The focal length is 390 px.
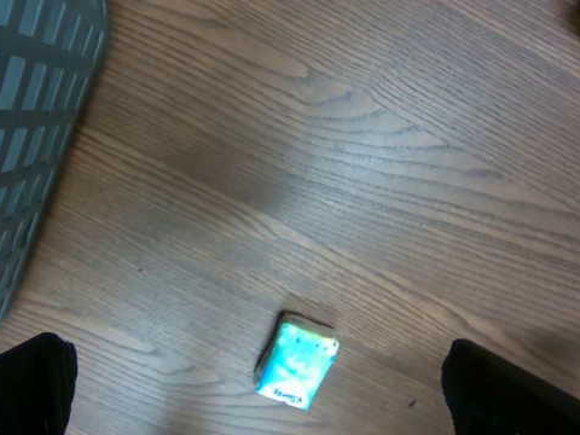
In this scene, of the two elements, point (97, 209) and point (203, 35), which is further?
point (97, 209)

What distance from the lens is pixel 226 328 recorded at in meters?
0.359

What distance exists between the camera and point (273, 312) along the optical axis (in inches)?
14.12

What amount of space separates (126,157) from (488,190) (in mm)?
308

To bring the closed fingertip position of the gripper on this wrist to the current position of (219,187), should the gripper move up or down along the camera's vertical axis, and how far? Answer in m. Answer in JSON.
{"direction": "up", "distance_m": 0.059}

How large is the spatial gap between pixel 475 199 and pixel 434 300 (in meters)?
0.096

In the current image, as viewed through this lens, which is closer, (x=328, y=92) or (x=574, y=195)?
(x=328, y=92)

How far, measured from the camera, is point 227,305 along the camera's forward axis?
13.93 inches

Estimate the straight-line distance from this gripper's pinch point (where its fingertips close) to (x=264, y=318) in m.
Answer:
0.272

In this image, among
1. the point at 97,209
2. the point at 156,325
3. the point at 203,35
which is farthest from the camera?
the point at 156,325

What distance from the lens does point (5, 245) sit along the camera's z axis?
0.244 m

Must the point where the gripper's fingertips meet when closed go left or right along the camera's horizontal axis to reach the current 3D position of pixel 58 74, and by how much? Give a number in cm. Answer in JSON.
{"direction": "left", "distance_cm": 12.4}

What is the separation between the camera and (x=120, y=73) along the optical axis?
303 mm

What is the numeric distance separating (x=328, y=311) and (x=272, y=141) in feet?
0.526

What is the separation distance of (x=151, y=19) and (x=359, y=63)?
0.547 feet

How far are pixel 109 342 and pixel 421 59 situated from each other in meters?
0.366

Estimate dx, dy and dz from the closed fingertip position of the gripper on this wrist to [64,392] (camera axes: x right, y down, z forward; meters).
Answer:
(-0.047, 0.010, -0.002)

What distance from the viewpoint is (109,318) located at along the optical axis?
34.8 cm

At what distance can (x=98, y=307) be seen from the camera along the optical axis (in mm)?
345

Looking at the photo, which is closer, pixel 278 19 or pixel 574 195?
pixel 278 19

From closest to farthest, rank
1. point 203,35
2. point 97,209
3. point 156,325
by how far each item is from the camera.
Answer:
point 203,35 → point 97,209 → point 156,325

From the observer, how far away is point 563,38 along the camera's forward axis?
32.4 centimetres

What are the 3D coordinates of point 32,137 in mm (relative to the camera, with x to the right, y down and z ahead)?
(-149, -47, 214)

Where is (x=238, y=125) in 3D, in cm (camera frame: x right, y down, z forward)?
(-4.3, -7.6, 32.0)

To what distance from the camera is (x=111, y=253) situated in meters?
0.335

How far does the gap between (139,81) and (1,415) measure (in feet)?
0.940

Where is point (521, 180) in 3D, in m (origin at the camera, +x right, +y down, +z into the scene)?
(0.195, -0.031, 0.348)
